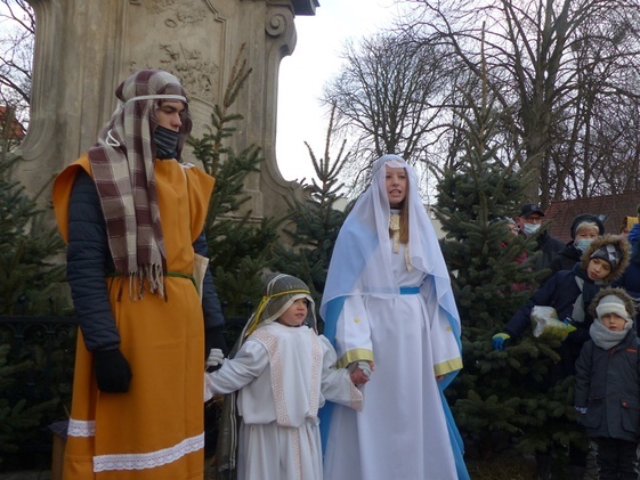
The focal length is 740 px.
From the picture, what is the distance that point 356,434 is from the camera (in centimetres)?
422

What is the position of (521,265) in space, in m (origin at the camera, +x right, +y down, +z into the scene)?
(1.48, 0.18, 5.38)

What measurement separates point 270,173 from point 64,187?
4.62m

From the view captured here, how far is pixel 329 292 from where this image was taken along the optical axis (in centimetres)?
430

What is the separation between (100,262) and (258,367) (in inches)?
47.9

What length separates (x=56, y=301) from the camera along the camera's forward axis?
17.3 feet

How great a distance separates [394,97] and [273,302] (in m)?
23.5

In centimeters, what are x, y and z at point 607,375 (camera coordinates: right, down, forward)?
(184, 87, 468)

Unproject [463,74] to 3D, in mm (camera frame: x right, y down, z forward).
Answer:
(4063, -4675, 20867)

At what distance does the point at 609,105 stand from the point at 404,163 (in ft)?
57.0

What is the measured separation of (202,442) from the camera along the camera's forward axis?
3241 millimetres

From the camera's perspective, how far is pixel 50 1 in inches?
279

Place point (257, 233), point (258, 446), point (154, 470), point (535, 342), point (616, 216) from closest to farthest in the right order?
point (154, 470), point (258, 446), point (535, 342), point (257, 233), point (616, 216)

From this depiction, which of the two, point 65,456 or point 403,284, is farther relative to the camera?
point 403,284

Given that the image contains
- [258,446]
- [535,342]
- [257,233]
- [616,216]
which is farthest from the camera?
[616,216]

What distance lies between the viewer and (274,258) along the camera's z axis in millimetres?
5868

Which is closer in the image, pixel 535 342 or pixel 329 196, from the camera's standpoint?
pixel 535 342

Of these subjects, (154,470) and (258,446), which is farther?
(258,446)

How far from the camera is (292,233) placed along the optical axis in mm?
6247

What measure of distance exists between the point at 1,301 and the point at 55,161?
2.22 m

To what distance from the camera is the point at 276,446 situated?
12.8 feet

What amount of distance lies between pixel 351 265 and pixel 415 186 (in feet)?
2.19

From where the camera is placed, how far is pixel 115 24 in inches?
282
